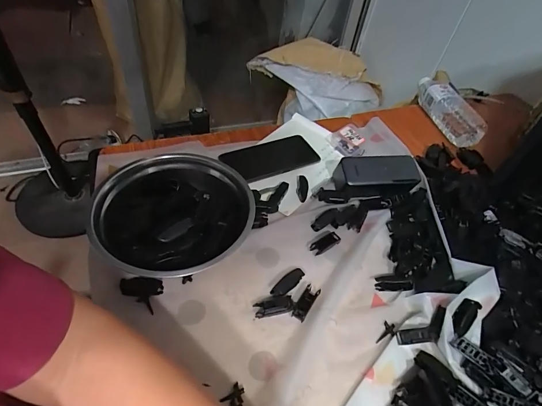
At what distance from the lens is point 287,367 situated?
14.57 inches

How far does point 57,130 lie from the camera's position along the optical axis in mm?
1549

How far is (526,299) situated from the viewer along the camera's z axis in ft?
1.398

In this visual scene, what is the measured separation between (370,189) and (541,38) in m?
0.864

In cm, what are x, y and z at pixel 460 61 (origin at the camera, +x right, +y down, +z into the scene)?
(57.4, -42.8, 101.0)

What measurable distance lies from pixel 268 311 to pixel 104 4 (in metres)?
1.110

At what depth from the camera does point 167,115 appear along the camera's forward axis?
1.419m

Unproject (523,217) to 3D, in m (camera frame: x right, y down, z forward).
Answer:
(0.380, 0.022, 0.504)

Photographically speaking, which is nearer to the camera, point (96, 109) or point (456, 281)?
point (456, 281)

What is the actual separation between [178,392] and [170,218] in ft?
0.814

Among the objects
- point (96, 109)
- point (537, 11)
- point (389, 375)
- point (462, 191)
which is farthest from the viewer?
point (96, 109)

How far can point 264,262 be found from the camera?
0.456m

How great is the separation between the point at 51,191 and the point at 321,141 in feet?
3.391

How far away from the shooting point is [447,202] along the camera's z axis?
0.524 m

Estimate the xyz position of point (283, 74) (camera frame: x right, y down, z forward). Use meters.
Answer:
(0.046, -0.467, 1.210)

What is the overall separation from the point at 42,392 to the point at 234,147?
44.0 centimetres

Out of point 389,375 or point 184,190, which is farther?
point 184,190

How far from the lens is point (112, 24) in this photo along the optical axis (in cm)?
112.0

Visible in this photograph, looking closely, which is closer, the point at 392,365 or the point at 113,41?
the point at 392,365

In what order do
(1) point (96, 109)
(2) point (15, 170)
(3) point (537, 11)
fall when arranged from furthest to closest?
(1) point (96, 109)
(2) point (15, 170)
(3) point (537, 11)

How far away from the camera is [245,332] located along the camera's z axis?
0.395 metres

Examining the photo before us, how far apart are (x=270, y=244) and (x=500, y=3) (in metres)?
0.913

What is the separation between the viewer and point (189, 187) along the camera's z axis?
0.484 m
